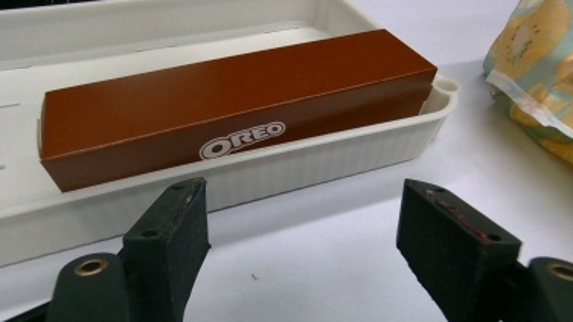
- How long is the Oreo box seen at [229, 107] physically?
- 185 millimeters.
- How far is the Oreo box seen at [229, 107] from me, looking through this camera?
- 148 millimeters.
